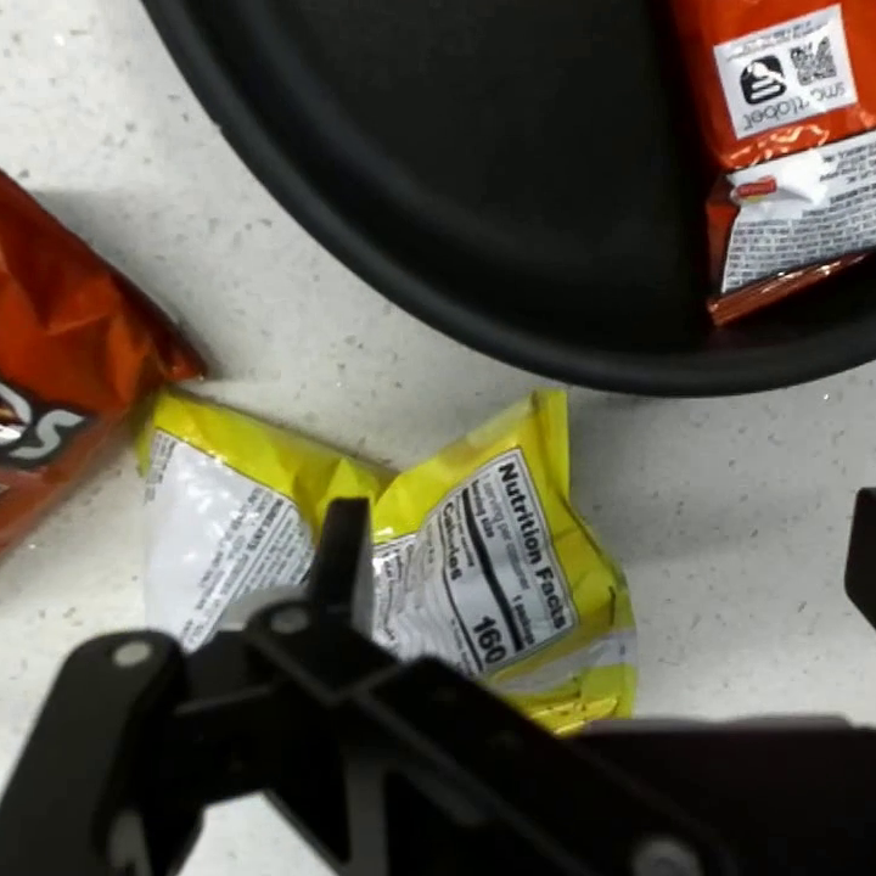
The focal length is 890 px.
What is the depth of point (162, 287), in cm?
23.3
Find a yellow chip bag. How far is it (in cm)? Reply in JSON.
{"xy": [499, 594], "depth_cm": 21.0}
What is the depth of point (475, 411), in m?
0.270
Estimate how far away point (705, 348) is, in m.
0.223
